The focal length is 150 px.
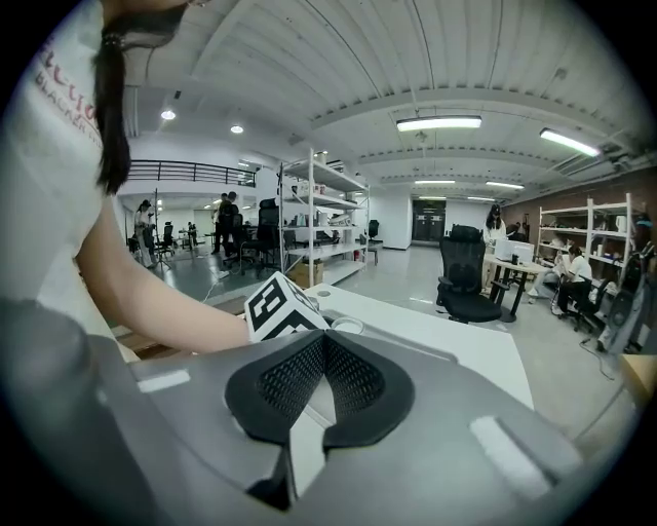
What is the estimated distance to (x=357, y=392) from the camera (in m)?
0.068

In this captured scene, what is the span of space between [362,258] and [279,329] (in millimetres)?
3344

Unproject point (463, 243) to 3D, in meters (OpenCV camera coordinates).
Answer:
(1.295, -0.153, 1.225)

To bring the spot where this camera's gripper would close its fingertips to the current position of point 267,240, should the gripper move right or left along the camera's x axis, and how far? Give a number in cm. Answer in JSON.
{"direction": "left", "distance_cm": 81.8}

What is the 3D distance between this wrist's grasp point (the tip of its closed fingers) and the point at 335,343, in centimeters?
2.1

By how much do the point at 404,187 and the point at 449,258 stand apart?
436.7 cm

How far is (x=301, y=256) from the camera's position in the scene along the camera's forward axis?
5.979 feet

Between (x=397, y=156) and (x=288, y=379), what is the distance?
3.974 meters

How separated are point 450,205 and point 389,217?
7.412 ft

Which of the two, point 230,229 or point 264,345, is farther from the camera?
point 230,229

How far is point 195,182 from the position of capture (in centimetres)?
402.3

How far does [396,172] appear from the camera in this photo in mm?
3939

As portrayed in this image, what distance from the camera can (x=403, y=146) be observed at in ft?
8.434

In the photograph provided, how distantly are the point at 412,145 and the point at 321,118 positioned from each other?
1.890 m

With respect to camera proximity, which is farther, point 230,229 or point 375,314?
point 230,229

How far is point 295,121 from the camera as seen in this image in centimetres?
193.8

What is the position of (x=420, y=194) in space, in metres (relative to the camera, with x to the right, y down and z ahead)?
(3.194, -2.296, 4.782)

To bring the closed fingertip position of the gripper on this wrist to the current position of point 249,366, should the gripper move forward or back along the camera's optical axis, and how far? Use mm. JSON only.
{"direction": "back", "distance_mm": 48}

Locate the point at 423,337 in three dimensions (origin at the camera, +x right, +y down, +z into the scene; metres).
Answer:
(0.247, 0.205, 0.347)

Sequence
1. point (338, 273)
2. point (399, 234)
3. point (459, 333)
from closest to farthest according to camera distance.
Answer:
point (459, 333)
point (338, 273)
point (399, 234)

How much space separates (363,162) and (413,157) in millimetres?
1139

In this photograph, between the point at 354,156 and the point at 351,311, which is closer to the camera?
the point at 351,311

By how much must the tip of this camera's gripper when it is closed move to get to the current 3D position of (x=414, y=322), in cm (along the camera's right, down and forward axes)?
(25.8, 13.2, 30.4)

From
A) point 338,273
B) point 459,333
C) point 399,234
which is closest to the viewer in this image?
point 459,333

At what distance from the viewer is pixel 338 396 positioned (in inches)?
3.24

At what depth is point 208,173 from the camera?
14.012 ft

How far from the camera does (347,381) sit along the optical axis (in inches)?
3.02
